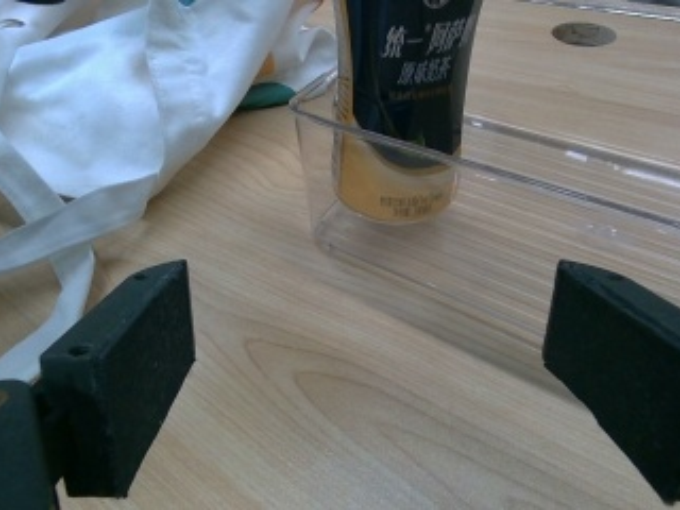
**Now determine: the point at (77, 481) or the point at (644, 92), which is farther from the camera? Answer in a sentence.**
Looking at the point at (77, 481) and the point at (644, 92), the one further back is the point at (644, 92).

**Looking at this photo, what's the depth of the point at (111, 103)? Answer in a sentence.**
In camera coordinates, the point at (111, 103) has a depth of 0.294 meters.

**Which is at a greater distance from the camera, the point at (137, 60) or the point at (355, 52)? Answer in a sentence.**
Of the point at (137, 60) and the point at (355, 52), the one sitting further away is the point at (137, 60).

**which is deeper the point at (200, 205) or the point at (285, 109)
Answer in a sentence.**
Checking the point at (200, 205) against the point at (285, 109), the farther from the camera turns out to be the point at (285, 109).

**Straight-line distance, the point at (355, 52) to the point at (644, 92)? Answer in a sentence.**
The point at (644, 92) lies at a distance from the point at (355, 52) of about 0.257 meters.

